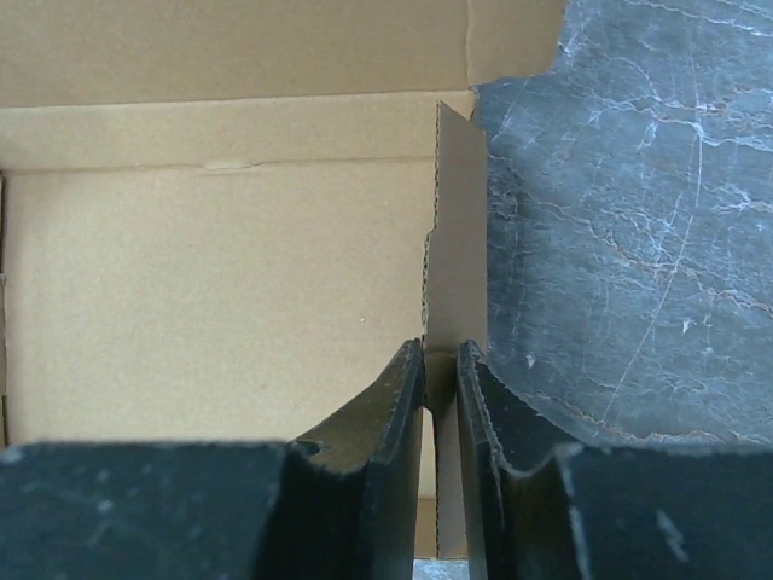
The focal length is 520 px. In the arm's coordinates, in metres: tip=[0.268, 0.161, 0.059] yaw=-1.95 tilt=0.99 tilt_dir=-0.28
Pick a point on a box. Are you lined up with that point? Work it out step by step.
Box: at (210, 212)
Going straight down, the gripper lands at: (438, 350)
Error right in the image ≈ -0.102 m
Error up in the image ≈ 0.055 m
Image right, in the arm's axes = (cos(yaw), sin(yaw)) = (cos(-1.95), sin(-1.95)) = (-0.370, -0.929)
Image up, in the arm's axes = (-sin(yaw), cos(yaw)) = (0.929, -0.370)
Move = error right * image right + error up * image up = -0.102 * (-0.370, -0.929) + 0.055 * (0.929, -0.370) = (0.089, 0.074) m
New position = tip + move = (0.268, 0.161) + (0.089, 0.074) = (0.357, 0.235) m
Length of the move = sqrt(0.089^2 + 0.074^2) = 0.116 m
Lined up (within 0.02 m)? 0.116 >= 0.02, so no
